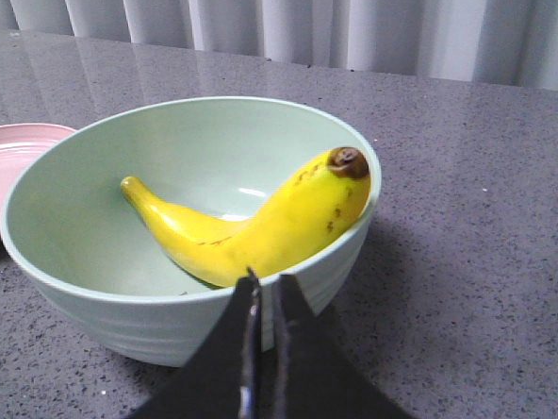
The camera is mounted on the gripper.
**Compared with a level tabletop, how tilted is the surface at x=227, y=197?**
48°

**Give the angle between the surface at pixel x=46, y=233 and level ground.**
73°

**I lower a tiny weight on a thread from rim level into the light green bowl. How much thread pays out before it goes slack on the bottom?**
84 millimeters

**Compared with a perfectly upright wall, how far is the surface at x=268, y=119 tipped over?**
18°

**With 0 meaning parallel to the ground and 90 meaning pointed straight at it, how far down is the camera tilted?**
36°

